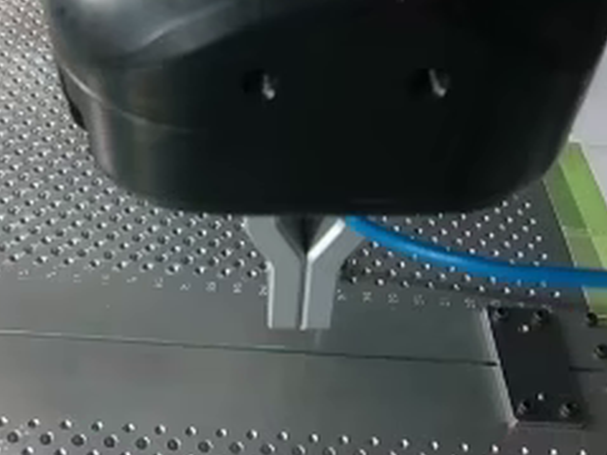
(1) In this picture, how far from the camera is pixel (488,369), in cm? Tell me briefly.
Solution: The depth of pixel (488,369) is 56.1 cm.
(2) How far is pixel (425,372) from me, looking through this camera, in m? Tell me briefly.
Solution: In camera coordinates, pixel (425,372) has a depth of 0.551 m.
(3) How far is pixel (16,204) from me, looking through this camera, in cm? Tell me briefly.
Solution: Pixel (16,204) has a depth from the camera of 60.6 cm.
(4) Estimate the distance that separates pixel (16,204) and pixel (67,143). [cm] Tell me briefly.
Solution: distance from pixel (16,204) to pixel (67,143) is roughly 8.5 cm
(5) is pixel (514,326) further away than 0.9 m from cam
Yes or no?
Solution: no
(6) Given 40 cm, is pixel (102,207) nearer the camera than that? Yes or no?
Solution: no
